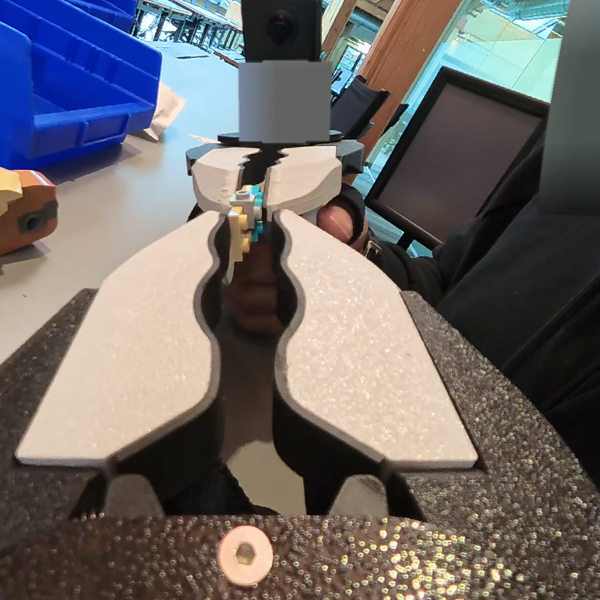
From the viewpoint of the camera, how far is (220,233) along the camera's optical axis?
0.114m

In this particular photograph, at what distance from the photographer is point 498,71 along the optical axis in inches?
170.81

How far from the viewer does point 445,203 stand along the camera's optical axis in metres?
0.878

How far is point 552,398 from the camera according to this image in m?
0.224

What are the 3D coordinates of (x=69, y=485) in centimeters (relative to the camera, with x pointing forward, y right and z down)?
(5.9, -3.1, 2.4)

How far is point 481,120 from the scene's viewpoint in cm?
83.1

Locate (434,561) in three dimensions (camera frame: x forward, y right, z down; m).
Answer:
(0.054, 0.014, 0.028)

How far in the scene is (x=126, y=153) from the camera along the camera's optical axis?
435mm

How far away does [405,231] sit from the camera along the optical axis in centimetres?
92.3

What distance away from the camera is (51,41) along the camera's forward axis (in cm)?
41.3

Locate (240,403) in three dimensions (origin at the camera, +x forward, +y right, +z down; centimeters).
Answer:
(24.5, -3.5, 5.3)

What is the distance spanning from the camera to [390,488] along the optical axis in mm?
67
